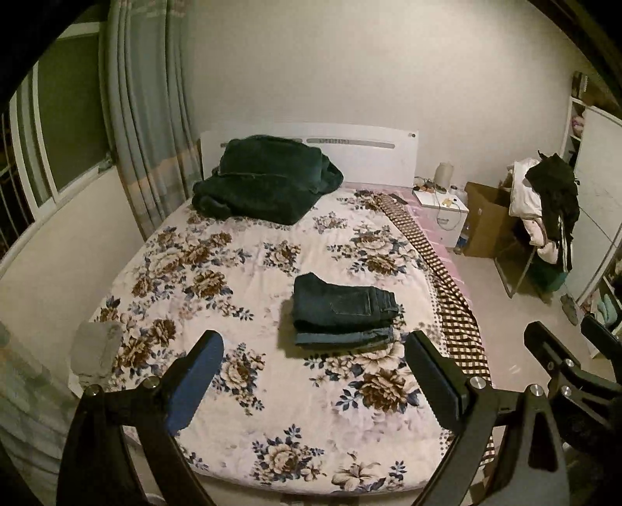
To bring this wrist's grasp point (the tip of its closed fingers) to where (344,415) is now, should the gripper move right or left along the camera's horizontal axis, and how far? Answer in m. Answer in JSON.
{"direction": "right", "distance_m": 0.086}

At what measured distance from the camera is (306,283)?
78.6 centimetres

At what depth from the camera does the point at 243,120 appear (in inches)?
62.38

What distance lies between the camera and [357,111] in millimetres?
1491

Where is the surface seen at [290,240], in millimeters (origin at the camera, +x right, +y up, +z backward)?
(-119, 118, -1178)

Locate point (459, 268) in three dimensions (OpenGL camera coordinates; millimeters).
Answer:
(1230, -36, -1762)

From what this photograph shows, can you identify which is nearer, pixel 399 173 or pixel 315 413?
pixel 315 413

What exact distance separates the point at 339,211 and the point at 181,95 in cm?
156.7

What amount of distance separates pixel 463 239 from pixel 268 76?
6.871ft

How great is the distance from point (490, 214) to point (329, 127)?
1.449 metres

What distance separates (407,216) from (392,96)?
972 millimetres

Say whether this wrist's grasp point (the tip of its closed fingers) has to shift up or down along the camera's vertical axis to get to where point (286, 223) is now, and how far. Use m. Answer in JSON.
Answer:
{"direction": "up", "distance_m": 0.261}

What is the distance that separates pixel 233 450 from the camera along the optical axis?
487mm

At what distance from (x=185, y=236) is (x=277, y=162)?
0.727 m

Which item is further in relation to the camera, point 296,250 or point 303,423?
point 296,250

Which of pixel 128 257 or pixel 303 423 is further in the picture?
pixel 128 257

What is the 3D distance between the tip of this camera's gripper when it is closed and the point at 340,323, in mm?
570

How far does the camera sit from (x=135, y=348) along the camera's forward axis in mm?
668

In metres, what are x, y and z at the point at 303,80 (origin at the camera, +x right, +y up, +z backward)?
(-0.084, 1.356, -1.373)

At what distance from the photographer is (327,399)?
24.28 inches

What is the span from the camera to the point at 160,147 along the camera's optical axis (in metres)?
1.264

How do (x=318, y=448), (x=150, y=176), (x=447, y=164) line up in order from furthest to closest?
(x=447, y=164), (x=150, y=176), (x=318, y=448)

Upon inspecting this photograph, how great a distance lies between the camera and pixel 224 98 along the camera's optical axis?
145.5 cm

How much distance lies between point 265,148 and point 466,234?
69.25 inches

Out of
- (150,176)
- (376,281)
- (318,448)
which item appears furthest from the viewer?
(150,176)

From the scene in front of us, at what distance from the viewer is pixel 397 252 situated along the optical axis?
109.7 cm

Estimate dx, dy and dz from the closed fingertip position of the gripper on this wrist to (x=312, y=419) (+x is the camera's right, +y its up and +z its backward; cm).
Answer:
(-0.7, -40.8, -44.8)
